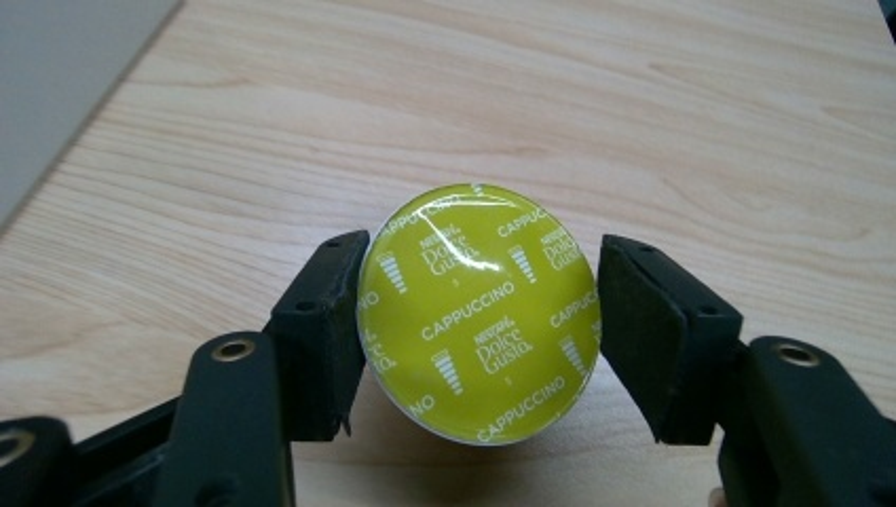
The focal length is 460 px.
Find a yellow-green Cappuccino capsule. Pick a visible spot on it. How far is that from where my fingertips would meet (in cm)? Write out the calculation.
Where the fingertips would meet: pixel (483, 288), depth ≈ 11.2 cm
Yellow-green Cappuccino capsule: pixel (480, 309), depth ≈ 9.1 cm
Ahead = object depth − fingertip depth = 9.1 − 11.2 = -2.1 cm
Right of the fingertips ≈ -0.2 cm
Down from the fingertips ≈ 0.3 cm
Distance = √(ahead² + right² + down²) = √((-2.1)² + (-0.2)² + 0.3²) = 2.1 cm
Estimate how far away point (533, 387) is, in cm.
9.0
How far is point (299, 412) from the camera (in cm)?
7.6
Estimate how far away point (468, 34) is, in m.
0.195
